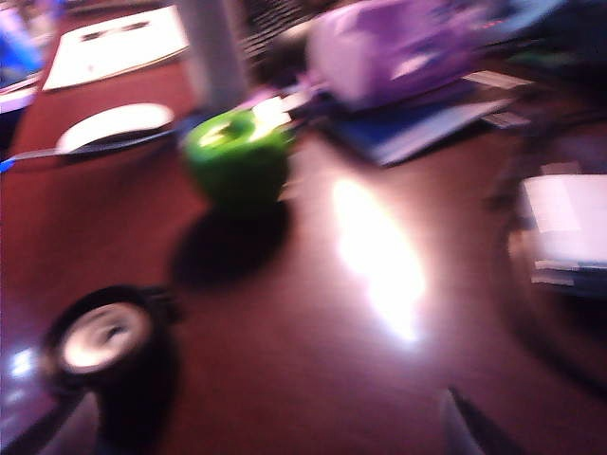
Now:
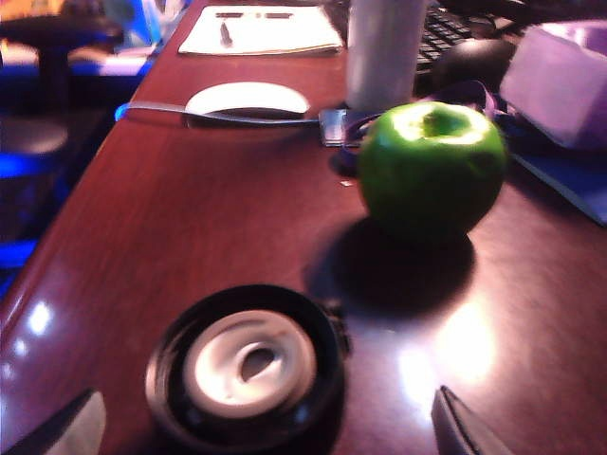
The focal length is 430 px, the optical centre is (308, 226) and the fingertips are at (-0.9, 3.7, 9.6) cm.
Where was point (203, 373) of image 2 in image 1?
[73, 353]
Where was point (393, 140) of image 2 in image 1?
[196, 153]
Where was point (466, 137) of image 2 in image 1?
[248, 139]
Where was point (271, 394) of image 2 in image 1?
[116, 353]
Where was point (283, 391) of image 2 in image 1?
[123, 350]
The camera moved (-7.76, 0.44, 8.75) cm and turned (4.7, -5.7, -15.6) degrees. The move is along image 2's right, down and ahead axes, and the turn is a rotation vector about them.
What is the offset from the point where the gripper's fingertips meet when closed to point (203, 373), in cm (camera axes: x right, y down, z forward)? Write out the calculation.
In image 1: (73, 353)
Lens distortion: small
Corrected for the turn = (73, 353) rotated by (-4.7, 5.7, 15.6) degrees = (92, 323)
Shift in x = 92 - 203 = -111 px
Pixels from centre = 92 - 308 = -216 px
Depth = (focal length · move right - pixels from centre · move ahead) / shift = (430 · (-7.76) - (-216) · 8.75) / (-111) = (-3336.8 - (-1890)) / (-111) = -1446.8 / (-111) = 13.0 cm
Right of the camera = (x - centre x) · depth / focal length = (203 - 308) · 13.0 / 430 = -3.2 cm
Down from the camera = (y - centre y) · depth / focal length = (373 - 226) · 13.0 / 430 = 4.4 cm
Offset = (right, down, depth) - fingertips = (-3.2, 4.4, 13.0) - (-0.9, 3.7, 9.6) = (-2.3, 0.7, 3.4) cm
Is that point where the fingertips would close? no
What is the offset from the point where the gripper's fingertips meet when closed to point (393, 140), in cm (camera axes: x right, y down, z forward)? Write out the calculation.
In image 1: (196, 153)
Lens distortion: small
Corrected for the turn = (196, 153) rotated by (-4.7, 5.7, 15.6) degrees = (259, 169)
Shift in x = 259 - 393 = -134 px
Pixels from centre = 259 - 308 = -49 px
Depth = (focal length · move right - pixels from centre · move ahead) / shift = (430 · (-7.76) - (-49) · 8.75) / (-134) = (-3336.8 - (-428.75)) / (-134) = -2908.05 / (-134) = 21.7 cm
Right of the camera = (x - centre x) · depth / focal length = (393 - 308) · 21.7 / 430 = 4.3 cm
Down from the camera = (y - centre y) · depth / focal length = (140 - 226) · 21.7 / 430 = -4.3 cm
Offset = (right, down, depth) - fingertips = (4.3, -4.3, 21.7) - (-0.9, 3.7, 9.6) = (5.2, -8.0, 12.1) cm
Is that point where the fingertips would close? no
